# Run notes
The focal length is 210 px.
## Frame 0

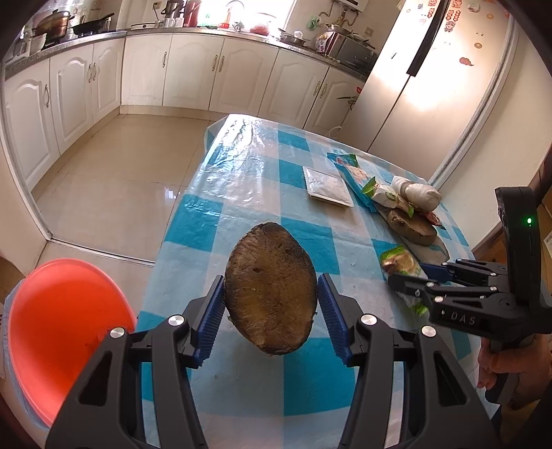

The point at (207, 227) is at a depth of 16.7 cm.
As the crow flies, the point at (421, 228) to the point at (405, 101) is 88.0 cm.
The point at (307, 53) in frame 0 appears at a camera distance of 115.6 cm.
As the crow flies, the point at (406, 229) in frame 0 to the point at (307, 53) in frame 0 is 157.9 cm.
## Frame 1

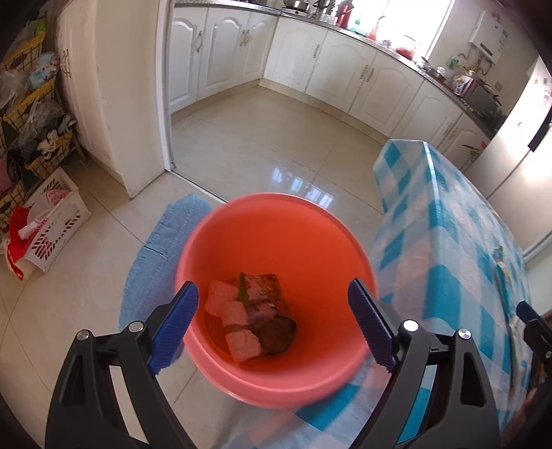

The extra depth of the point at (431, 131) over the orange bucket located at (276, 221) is 96.0 cm.
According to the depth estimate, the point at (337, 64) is 122.6 cm from the camera.
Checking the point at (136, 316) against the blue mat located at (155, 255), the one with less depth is the point at (136, 316).
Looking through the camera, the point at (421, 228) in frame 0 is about 23.4 cm away.
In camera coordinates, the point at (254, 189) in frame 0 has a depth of 21.9 cm.
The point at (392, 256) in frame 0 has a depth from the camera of 19.7 cm.
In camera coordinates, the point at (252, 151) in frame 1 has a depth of 107.6 cm.
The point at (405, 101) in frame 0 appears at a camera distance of 72.6 cm.
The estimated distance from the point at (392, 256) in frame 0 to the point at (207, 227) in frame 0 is 18.5 cm.
